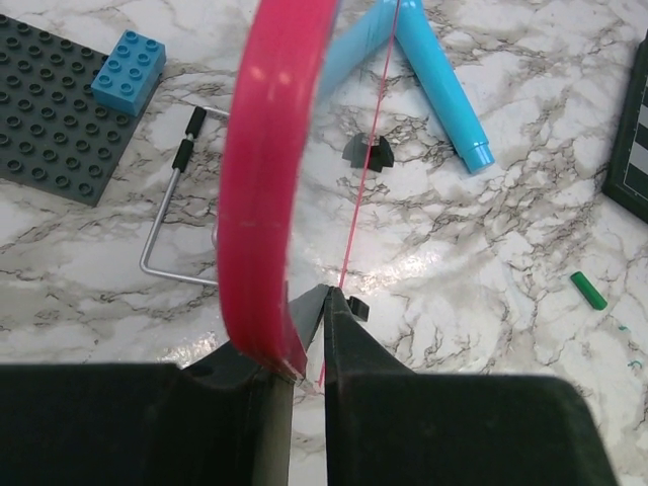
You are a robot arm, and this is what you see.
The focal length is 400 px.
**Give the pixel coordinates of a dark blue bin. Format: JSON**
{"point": null}

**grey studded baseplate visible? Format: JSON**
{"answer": true}

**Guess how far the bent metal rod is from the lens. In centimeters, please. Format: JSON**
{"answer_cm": 30.6}

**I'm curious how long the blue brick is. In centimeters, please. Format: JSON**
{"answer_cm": 6.4}

